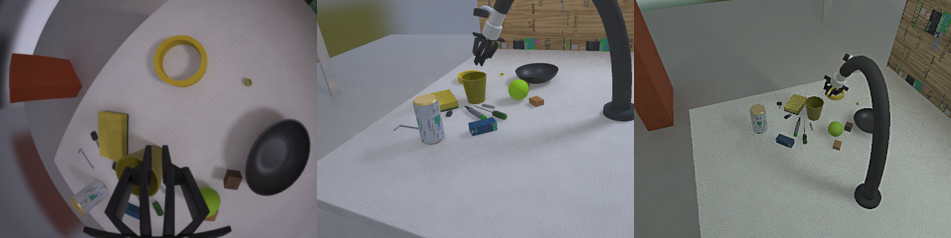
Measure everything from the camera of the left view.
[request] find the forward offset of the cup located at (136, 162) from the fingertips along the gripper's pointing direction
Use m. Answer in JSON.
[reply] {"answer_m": 0.067}
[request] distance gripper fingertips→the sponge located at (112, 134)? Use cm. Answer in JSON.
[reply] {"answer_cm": 15.4}
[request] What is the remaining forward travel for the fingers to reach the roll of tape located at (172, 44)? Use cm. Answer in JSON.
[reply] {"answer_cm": 13.7}
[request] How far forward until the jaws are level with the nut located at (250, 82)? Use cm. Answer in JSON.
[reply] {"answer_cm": 7.4}
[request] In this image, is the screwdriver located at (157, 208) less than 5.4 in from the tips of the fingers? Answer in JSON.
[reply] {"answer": false}
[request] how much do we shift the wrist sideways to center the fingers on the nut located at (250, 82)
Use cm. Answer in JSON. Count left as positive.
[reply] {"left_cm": -16.6}
